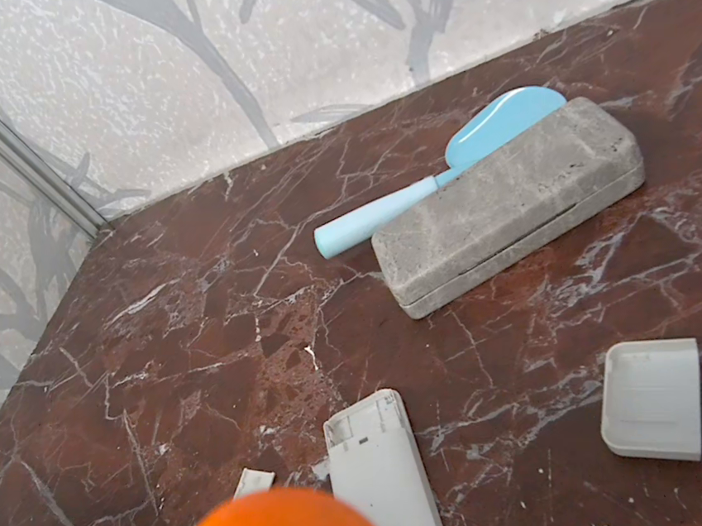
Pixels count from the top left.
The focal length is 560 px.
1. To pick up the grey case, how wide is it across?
~68 millimeters
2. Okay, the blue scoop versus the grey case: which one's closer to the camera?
The grey case
